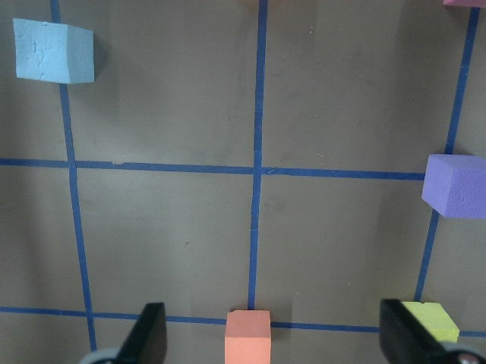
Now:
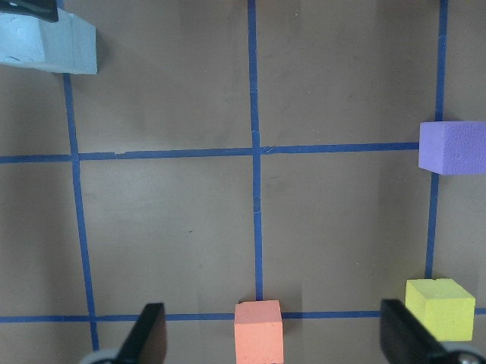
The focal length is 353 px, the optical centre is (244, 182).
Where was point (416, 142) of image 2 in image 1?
[422, 174]
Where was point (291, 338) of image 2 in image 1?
[278, 345]
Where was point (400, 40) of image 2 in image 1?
[419, 67]
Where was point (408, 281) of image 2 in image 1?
hidden
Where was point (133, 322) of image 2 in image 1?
[132, 320]
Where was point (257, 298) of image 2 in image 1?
[248, 307]
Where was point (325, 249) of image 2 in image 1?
[319, 268]
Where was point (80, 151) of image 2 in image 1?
[77, 158]
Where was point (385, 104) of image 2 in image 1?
[395, 133]
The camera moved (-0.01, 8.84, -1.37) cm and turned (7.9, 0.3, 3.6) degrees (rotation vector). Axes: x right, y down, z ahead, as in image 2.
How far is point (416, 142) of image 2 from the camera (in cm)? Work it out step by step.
In image 1: (422, 174)
Lens distortion: small
Corrected for the turn = (422, 174) rotated by (-7.9, -0.3, -3.6) degrees = (421, 212)
Shift in y = 212 - 142 = 70 px
Pixels from centre = 212 - 182 = 30 px
Depth = (focal length × move down - pixels from centre × move ahead) / shift = (353 × 8.84 - 30 × (-1.37)) / 70 = (3120.52 - (-41.1)) / 70 = 3161.62 / 70 = 45.2 cm
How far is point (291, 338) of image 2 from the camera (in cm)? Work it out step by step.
In image 1: (278, 345)
Lens distortion: small
Corrected for the turn = (278, 345) rotated by (-7.9, -0.3, -3.6) degrees = (291, 406)
Shift in y = 406 - 338 = 68 px
Pixels from centre = 406 - 182 = 224 px
Depth = (focal length × move down - pixels from centre × move ahead) / shift = (353 × 8.84 - 224 × (-1.37)) / 68 = (3120.52 - (-306.88)) / 68 = 3427.4 / 68 = 50.4 cm
